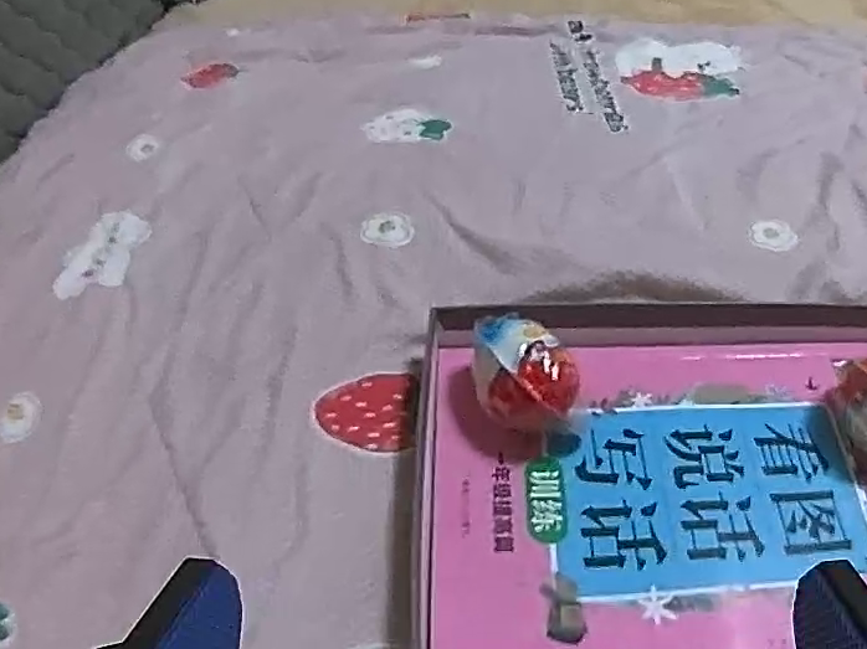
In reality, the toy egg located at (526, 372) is 5.3 centimetres wide.
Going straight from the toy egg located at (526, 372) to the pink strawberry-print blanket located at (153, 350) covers 23.7 centimetres.
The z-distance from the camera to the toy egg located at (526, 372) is 37.7 centimetres.
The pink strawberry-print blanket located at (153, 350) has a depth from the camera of 43.4 centimetres.
